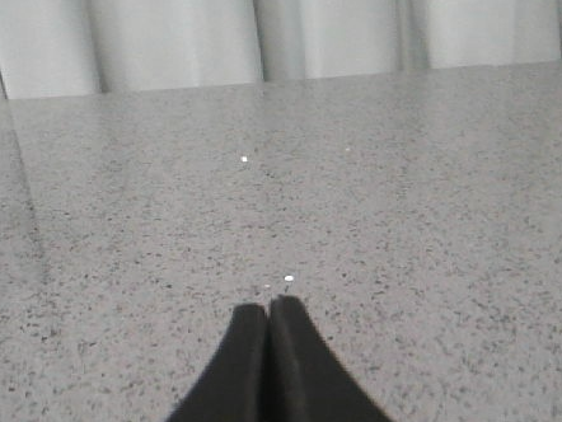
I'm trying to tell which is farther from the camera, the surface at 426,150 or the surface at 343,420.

The surface at 426,150

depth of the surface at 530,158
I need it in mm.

402 millimetres

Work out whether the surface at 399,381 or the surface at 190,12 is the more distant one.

The surface at 190,12

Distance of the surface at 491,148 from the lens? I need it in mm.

422 millimetres

